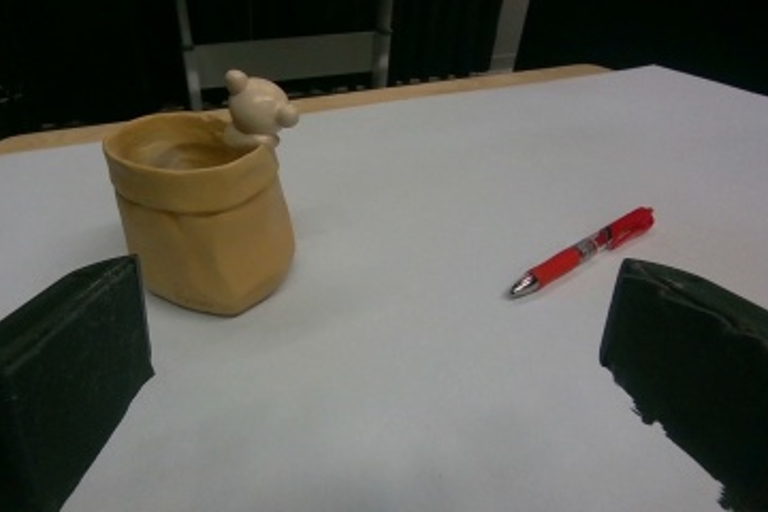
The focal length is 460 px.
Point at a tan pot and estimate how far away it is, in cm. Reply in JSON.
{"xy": [197, 218], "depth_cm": 19.6}
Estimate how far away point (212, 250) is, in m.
0.20
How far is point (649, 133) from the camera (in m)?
0.44
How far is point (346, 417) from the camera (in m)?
0.19
